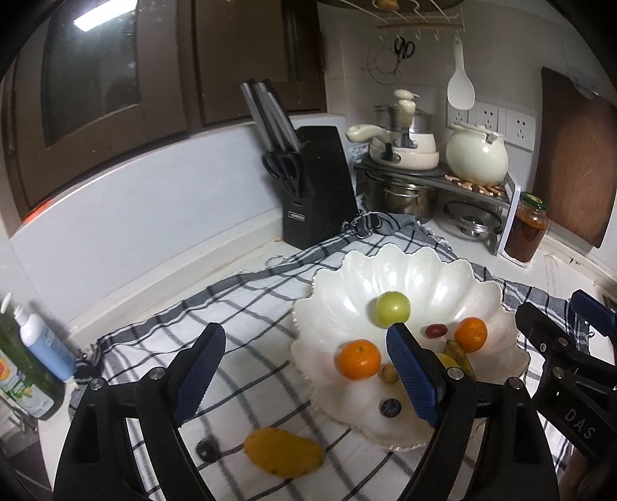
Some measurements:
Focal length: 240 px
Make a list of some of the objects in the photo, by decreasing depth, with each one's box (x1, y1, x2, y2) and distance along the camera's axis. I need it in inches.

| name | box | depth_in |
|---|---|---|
| black knife block | [281, 126, 358, 249] | 17.2 |
| cream ceramic pot | [445, 123, 508, 186] | 14.2 |
| white scalloped bowl | [291, 244, 530, 449] | 12.4 |
| green apple | [375, 291, 411, 328] | 10.9 |
| red date | [425, 323, 448, 339] | 10.4 |
| orange fruit | [335, 339, 381, 380] | 9.0 |
| orange fruit | [454, 317, 487, 353] | 9.0 |
| blueberry | [380, 398, 401, 418] | 7.8 |
| yellow mango | [437, 353, 460, 369] | 7.5 |
| blueberry | [196, 437, 221, 464] | 6.6 |
| yellow mango | [243, 428, 325, 478] | 6.3 |

